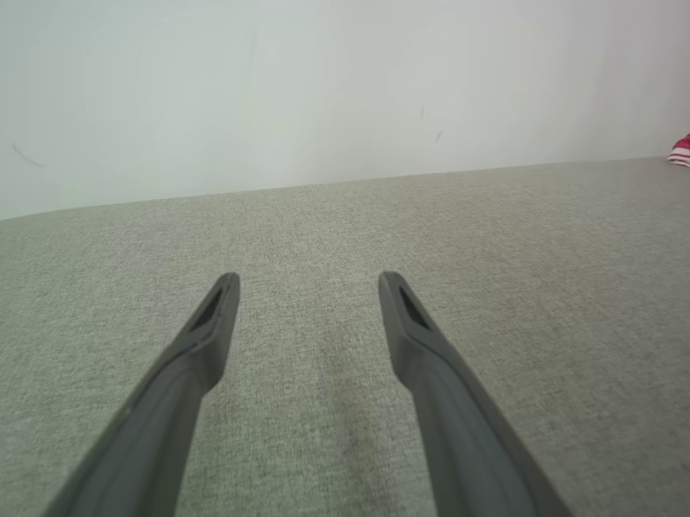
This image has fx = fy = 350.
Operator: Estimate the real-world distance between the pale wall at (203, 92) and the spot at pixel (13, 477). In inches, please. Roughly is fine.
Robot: 16 in
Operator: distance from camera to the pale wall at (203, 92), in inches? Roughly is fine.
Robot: 16 in
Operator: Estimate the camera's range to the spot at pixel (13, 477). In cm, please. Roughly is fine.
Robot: 11 cm
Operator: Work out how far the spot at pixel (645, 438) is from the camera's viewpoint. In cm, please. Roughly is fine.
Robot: 13 cm
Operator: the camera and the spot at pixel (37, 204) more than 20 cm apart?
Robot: Yes
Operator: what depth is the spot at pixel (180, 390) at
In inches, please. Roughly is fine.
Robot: 3 in
